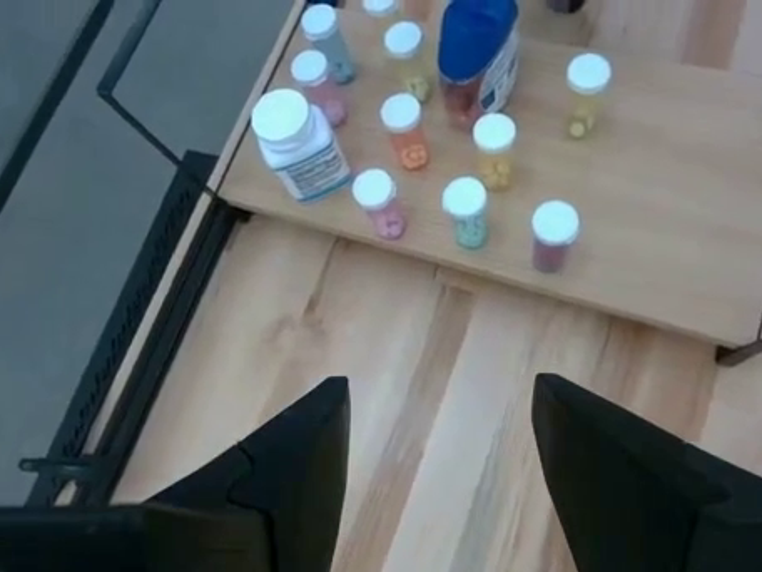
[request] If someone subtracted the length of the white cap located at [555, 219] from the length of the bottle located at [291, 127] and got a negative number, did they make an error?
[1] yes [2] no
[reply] [1]
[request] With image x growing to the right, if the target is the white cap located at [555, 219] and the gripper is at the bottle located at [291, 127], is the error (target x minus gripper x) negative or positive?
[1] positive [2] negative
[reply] [1]
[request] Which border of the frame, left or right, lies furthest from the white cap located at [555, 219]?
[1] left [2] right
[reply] [1]
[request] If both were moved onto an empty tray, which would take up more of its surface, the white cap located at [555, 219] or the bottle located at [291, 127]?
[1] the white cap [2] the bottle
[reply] [2]
